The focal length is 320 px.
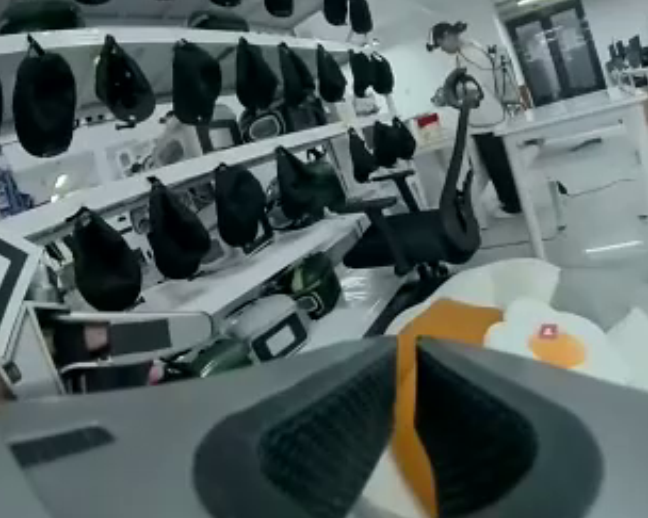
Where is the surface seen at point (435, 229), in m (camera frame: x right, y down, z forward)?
(0.493, -0.122, 1.375)

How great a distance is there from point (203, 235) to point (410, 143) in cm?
142.5

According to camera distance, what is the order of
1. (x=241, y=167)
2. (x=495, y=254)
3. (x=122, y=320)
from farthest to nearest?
(x=495, y=254) → (x=241, y=167) → (x=122, y=320)

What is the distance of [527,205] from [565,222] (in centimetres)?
92.2

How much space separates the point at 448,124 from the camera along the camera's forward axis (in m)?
2.339

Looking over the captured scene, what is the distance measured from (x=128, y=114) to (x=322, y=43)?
1.024 meters

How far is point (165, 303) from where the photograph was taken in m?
1.037

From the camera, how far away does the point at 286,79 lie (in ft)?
3.810

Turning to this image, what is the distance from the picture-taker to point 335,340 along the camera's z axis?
146.0 centimetres

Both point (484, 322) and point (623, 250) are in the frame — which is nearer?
point (484, 322)

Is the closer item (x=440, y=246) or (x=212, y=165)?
(x=212, y=165)

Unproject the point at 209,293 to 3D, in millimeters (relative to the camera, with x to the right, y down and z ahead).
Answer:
(-344, 108, 1008)

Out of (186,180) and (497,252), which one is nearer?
(186,180)

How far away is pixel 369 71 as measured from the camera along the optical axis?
1.493 meters

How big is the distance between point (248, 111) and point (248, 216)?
2.430ft

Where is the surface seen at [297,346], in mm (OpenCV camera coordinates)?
(-121, 382, 1466)

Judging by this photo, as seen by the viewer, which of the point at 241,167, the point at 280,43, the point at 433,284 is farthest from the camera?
the point at 433,284

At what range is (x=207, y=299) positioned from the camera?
979mm

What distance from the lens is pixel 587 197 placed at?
6.164 feet

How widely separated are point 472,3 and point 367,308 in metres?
5.141

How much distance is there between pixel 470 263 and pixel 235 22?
1.857 meters

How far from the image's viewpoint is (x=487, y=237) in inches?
83.75

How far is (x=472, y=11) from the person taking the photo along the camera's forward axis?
373.6cm
